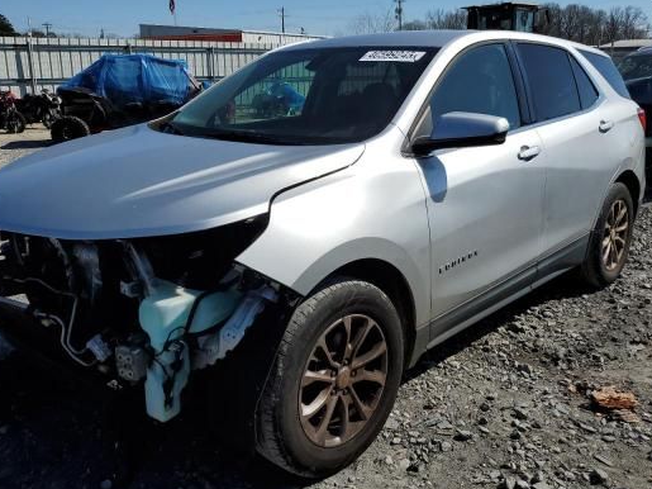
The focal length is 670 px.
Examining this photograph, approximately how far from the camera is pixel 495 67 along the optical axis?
3.71 m

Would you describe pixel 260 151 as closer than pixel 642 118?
Yes

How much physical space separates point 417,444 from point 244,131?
5.63 ft

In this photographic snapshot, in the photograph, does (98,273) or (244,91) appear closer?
(98,273)

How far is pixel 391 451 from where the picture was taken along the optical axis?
3.00 meters

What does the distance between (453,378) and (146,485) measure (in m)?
1.72

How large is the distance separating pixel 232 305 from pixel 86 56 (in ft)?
65.6

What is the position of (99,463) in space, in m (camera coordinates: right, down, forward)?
(-0.99, 0.96, 2.92)

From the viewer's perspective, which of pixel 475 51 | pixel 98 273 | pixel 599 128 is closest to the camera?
pixel 98 273

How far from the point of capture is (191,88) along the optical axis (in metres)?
15.6

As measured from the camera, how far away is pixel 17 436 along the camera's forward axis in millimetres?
3162

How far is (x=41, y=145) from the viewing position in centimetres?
1455

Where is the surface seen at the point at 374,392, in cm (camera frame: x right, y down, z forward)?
(21, 64, 292)

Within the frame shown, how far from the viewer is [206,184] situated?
246 cm

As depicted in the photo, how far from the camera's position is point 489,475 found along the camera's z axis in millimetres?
2821

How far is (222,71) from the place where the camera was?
74.2 ft

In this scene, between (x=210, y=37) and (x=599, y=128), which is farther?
(x=210, y=37)

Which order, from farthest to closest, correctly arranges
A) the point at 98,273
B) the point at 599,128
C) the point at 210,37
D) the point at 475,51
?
the point at 210,37 → the point at 599,128 → the point at 475,51 → the point at 98,273

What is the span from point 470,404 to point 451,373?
34cm

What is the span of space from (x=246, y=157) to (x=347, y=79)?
0.99m

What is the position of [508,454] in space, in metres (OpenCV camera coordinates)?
(0.81, 0.93, 2.96)

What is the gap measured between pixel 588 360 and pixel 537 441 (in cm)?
104

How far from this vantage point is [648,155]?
8.37 m
